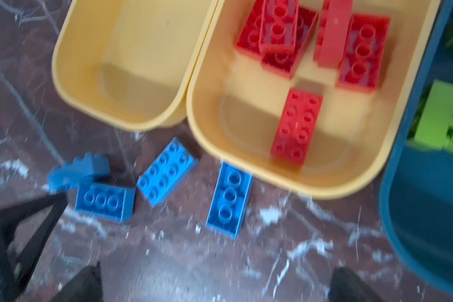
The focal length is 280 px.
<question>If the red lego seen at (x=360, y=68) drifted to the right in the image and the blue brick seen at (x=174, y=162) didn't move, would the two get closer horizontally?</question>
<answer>no</answer>
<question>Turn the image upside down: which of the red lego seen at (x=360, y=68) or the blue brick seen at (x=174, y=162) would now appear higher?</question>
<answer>the blue brick</answer>
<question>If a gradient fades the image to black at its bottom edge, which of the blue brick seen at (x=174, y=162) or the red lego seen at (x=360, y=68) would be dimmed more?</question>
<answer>the blue brick</answer>
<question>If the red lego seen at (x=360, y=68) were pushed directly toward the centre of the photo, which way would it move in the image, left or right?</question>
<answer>left</answer>
